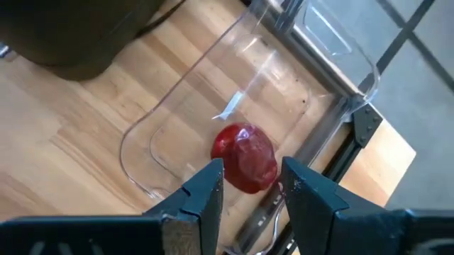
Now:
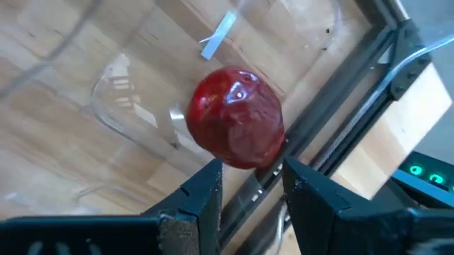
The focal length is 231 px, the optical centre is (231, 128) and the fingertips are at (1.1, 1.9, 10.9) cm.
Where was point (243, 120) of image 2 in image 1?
[247, 150]
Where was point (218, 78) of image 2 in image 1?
[231, 128]
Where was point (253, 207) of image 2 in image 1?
[260, 230]
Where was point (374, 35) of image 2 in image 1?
[336, 102]
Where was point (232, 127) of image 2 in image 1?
[240, 153]
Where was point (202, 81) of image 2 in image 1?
[221, 130]
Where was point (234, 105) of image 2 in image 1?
[241, 141]
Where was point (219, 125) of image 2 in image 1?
[232, 154]
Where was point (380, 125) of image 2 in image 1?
[357, 168]
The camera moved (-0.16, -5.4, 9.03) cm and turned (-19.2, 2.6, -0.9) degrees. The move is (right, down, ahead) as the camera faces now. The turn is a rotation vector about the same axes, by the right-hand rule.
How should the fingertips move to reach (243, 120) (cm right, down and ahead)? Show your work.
Match in image 1: (247, 150)
Lens distortion: small
Without the rotation = (247, 150) rotated by (19.2, -2.6, 0.9) degrees = (237, 72)
Parallax in y = 72 − 120 = -48 px
Pixels from centre = 72 − 128 = -56 px
Depth = (focal length × move down − pixels from centre × move ahead) / parallax = (231 × (-5.4) − (-56) × 9.03) / (-48) = (-1247.4 − (-505.68)) / (-48) = -741.72 / (-48) = 15.5 cm
Right of the camera = (x − centre x) × depth / focal length = (243 − 231) × 15.5 / 231 = 0.8 cm
Down from the camera = (y − centre y) × depth / focal length = (120 − 128) × 15.5 / 231 = -0.5 cm
Offset = (right, down, depth) − fingertips = (0.8, -0.5, 15.5) − (1.1, 1.9, 10.9) = (-0.3, -2.4, 4.6) cm
Between the fingers? no
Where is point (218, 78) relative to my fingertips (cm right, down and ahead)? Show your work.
Match in image 1: (231, 128)
Lens distortion: small
Without the rotation = (231, 128) rotated by (19.2, -2.6, 0.9) degrees = (221, 47)
Parallax in y = 47 − 78 = -31 px
Pixels from centre = 47 − 128 = -81 px
Depth = (focal length × move down − pixels from centre × move ahead) / parallax = (231 × (-5.4) − (-81) × 9.03) / (-31) = (-1247.4 − (-731.43)) / (-31) = -515.97 / (-31) = 16.6 cm
Right of the camera = (x − centre x) × depth / focal length = (218 − 231) × 16.6 / 231 = -0.9 cm
Down from the camera = (y − centre y) × depth / focal length = (78 − 128) × 16.6 / 231 = -3.6 cm
Offset = (right, down, depth) − fingertips = (-0.9, -3.6, 16.6) − (1.1, 1.9, 10.9) = (-2.0, -5.5, 5.7) cm
Between the fingers? no
